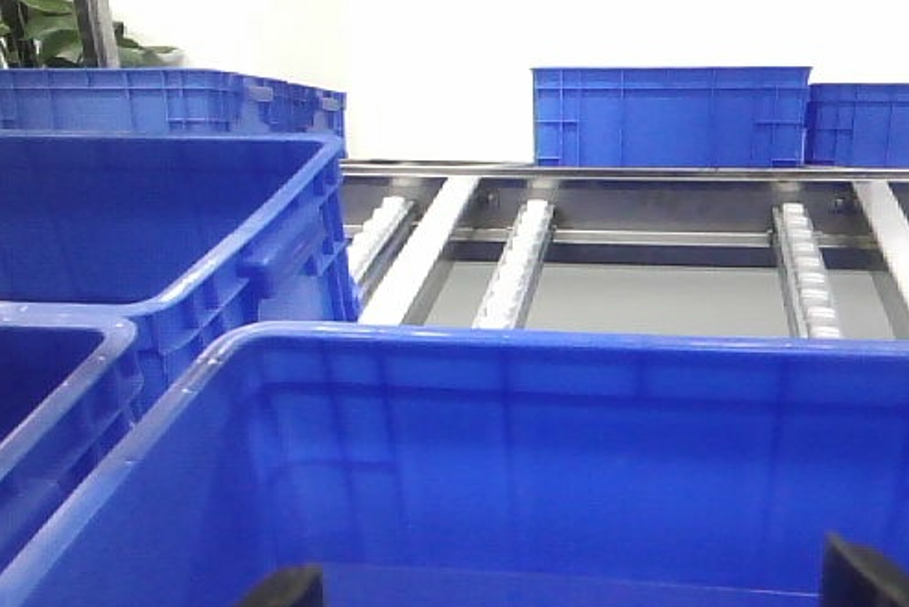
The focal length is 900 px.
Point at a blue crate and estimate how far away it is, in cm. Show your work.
Position in the image: (598, 117)
Edge pixels: (535, 117), (804, 117)
Apparent size = 804 - 535 = 269 px
Actual size ~ 39.3 cm
Distance from the camera = focal length * actual size / apparent size = 900 * 39.3 / 269 = 131.5 cm
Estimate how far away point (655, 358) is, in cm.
43.5
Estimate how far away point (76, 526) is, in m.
0.339
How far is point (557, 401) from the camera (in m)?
0.455
